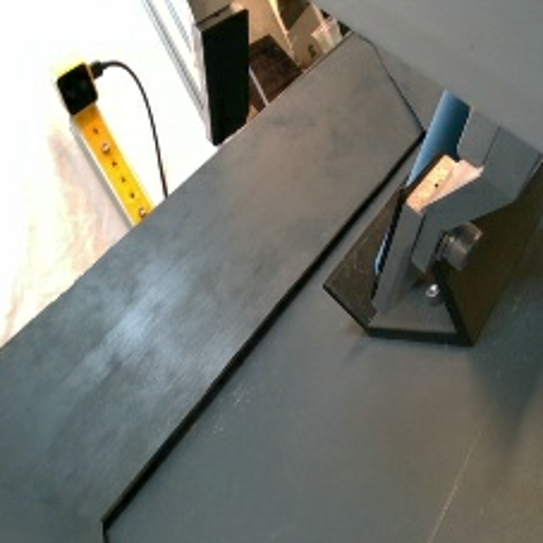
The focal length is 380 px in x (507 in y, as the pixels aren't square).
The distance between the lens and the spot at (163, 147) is 58.7 cm.
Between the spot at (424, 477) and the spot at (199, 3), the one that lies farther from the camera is the spot at (424, 477).
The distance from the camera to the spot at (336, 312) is 32.6 cm.
